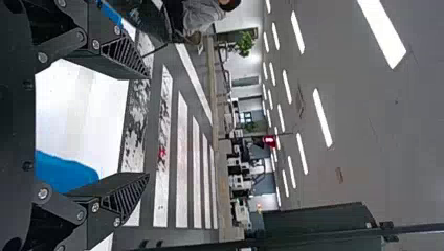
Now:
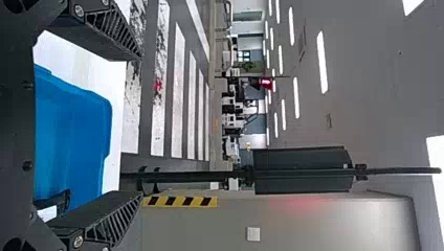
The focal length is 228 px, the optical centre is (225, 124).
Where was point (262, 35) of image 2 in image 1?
[261, 96]
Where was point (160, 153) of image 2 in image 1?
[164, 223]
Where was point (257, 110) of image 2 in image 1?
[264, 169]
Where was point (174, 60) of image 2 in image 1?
[177, 125]
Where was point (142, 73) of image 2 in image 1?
[146, 140]
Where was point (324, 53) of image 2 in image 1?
[322, 108]
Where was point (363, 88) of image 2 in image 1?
[368, 138]
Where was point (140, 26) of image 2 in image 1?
[145, 97]
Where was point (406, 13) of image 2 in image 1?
[392, 66]
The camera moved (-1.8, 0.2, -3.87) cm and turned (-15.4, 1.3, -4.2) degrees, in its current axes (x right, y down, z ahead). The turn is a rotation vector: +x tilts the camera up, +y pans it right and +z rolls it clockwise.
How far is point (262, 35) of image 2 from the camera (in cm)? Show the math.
Same point in image 1: (261, 96)
Lens distortion: small
With the camera's turn undone = (261, 96) rotated by (15.4, -1.3, 4.2) degrees = (263, 33)
Parallax in y = 33 - 35 = -2 px, too small to triangulate
Depth ≈ 806.5 cm
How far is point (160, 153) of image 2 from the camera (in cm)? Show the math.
Same point in image 1: (164, 223)
Lens distortion: small
With the camera's turn undone = (164, 223) rotated by (15.4, -1.3, 4.2) degrees = (159, 152)
Parallax in x = 159 - 160 = -1 px, too small to triangulate
Depth ≈ 298.0 cm
